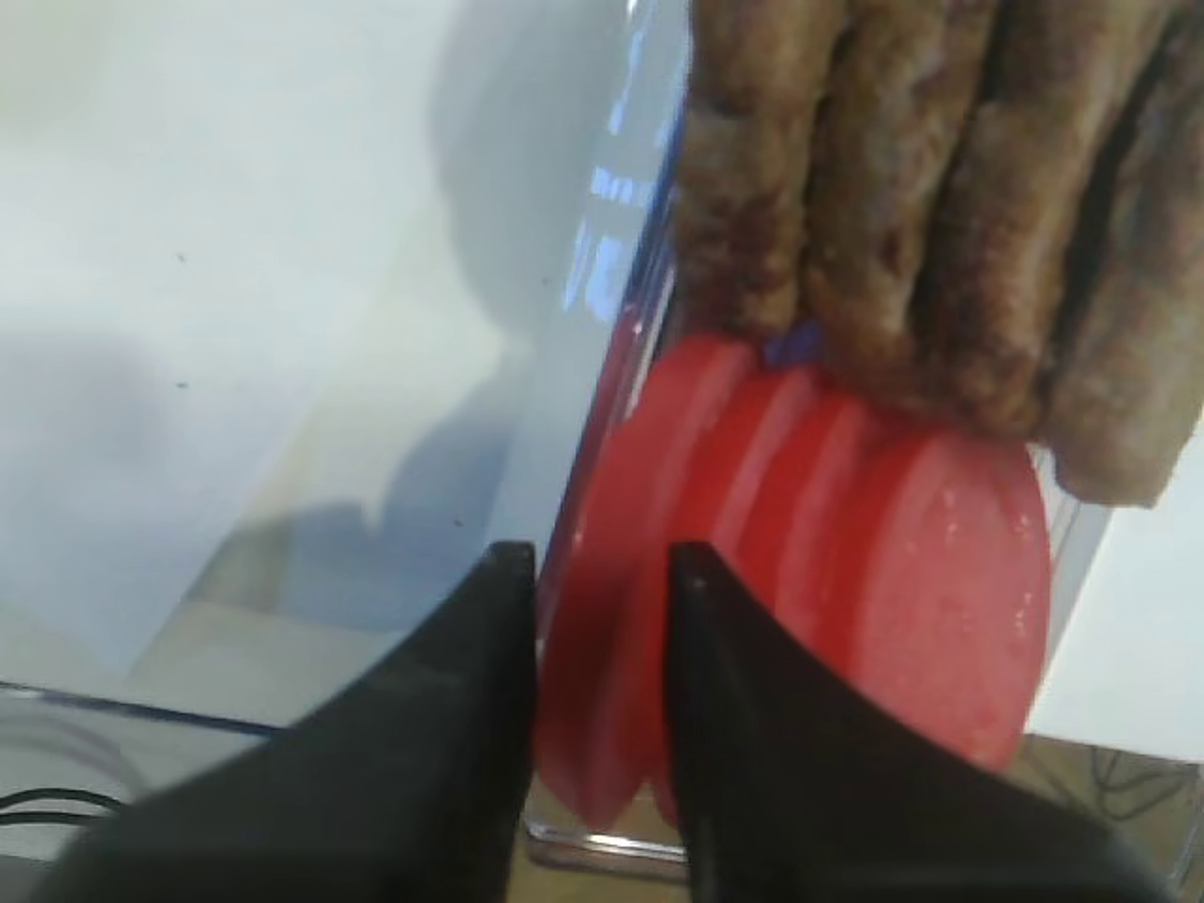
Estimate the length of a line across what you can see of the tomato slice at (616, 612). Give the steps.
True span ≈ 6.4 cm
Opposite edges: (562, 799), (697, 335)
Span in pixels = √((697 − 562)² + (799 − 335)²) = 483 px
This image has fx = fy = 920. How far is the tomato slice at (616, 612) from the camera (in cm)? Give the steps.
Distance = focal length × true span / span in pixels = 920 × 6.4 / 483 = 12.2 cm
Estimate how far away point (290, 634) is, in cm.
17.7
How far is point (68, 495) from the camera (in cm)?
16.5
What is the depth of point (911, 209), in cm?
11.7
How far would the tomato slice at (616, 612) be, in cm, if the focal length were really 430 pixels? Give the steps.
Distance = focal length × true span / span in pixels = 430 × 6.4 / 483 = 5.7 cm
